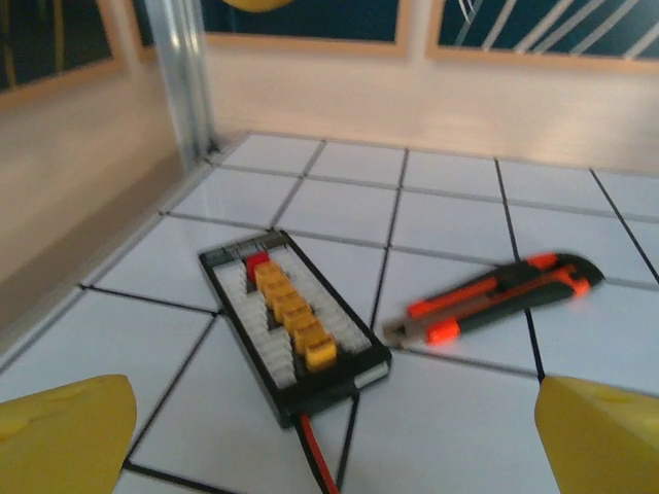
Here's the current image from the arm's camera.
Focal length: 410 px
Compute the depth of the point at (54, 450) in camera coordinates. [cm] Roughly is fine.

I'd estimate 7 cm.

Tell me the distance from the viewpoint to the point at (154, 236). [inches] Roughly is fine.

The point at (154, 236) sits about 13 in away.

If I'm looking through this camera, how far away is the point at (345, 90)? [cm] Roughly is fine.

46 cm, roughly.

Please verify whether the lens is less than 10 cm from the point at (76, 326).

No.

